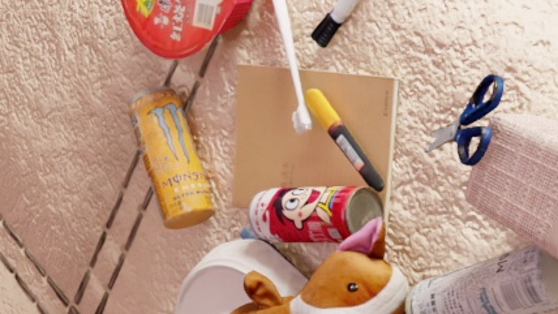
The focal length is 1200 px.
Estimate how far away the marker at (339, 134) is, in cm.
112.6
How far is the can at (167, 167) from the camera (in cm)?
128.3
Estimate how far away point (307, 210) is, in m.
1.113
